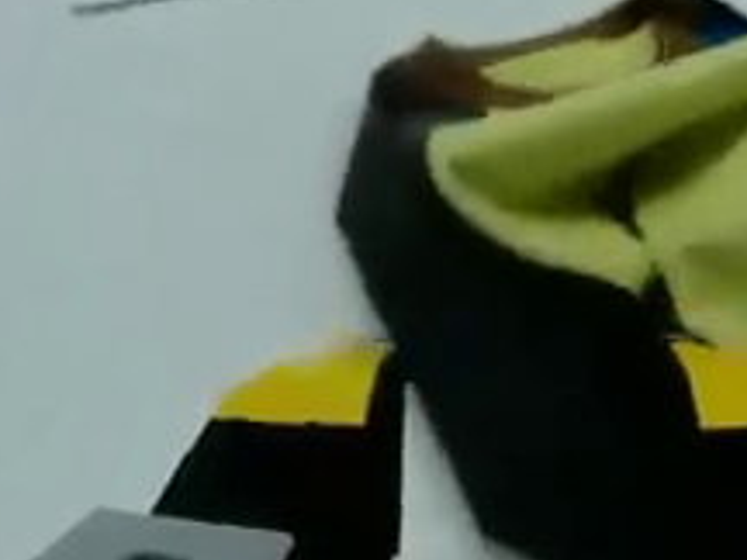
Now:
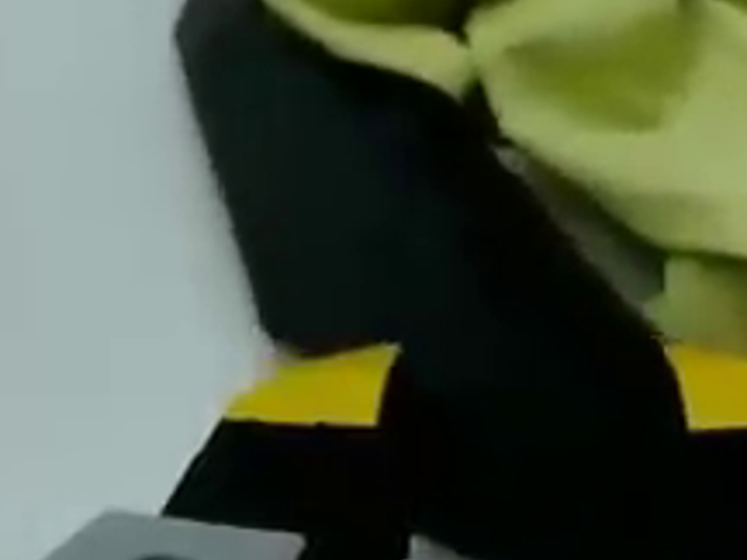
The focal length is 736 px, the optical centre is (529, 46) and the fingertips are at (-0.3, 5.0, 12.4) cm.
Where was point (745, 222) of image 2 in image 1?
out of view
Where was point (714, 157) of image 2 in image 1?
out of view
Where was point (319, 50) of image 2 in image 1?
[508, 254]
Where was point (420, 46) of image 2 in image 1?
[599, 242]
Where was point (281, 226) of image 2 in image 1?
[482, 432]
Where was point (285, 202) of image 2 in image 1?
[493, 411]
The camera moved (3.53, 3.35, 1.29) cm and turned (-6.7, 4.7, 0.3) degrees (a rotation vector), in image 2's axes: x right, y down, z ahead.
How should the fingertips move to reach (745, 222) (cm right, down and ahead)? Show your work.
Same point in image 1: out of view, so can't triangulate
Depth: about 15.2 cm
Right of the camera: about 4.7 cm
Down from the camera: about 3.9 cm
From the fingertips = (right, down, depth) - fingertips = (4.7, 3.9, 15.2) - (-0.3, 5.0, 12.4) = (5.0, -1.1, 2.8) cm
If I closed now, would that point be between the fingertips? no
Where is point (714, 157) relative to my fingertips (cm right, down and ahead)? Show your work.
Same point in image 1: out of view, so can't triangulate
Depth: about 17.3 cm
Right of the camera: about 4.5 cm
Down from the camera: about 2.7 cm
From the fingertips = (right, down, depth) - fingertips = (4.5, 2.7, 17.3) - (-0.3, 5.0, 12.4) = (4.8, -2.3, 4.9) cm
If I closed now, would that point be between the fingertips? no
